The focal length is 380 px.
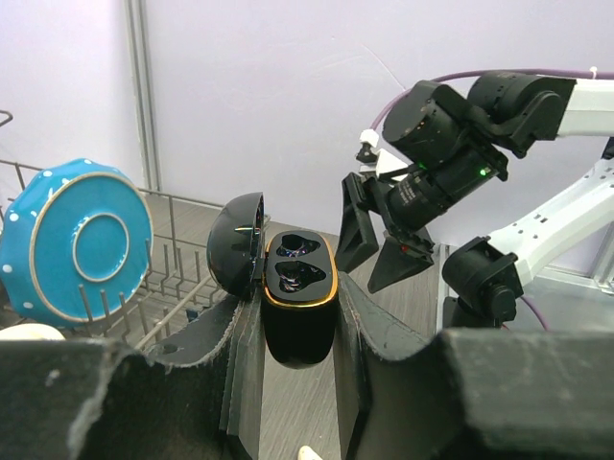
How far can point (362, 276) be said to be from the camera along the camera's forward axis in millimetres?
667

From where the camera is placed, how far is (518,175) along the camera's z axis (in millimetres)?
715

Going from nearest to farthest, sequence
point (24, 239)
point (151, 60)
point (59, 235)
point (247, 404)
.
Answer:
point (247, 404) < point (24, 239) < point (59, 235) < point (151, 60)

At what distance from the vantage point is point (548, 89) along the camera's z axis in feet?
1.11

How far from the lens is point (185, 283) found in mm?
605

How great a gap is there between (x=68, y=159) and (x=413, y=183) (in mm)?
674

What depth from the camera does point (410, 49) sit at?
679 mm

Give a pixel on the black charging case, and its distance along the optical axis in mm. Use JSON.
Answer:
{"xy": [297, 326], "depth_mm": 117}

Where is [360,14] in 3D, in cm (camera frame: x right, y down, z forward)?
(9.6, -39.9, 68.4)

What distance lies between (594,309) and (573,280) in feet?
0.27

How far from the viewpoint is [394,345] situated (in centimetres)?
7.4

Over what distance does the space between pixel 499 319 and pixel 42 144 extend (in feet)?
2.61

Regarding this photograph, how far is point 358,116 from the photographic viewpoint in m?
0.75

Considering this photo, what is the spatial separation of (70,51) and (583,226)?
34.33 inches

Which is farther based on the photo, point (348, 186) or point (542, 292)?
point (542, 292)

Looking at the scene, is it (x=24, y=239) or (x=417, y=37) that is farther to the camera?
(x=417, y=37)

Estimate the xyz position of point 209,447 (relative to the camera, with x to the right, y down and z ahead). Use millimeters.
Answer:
(-17, 37, 64)

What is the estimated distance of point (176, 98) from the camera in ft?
2.87
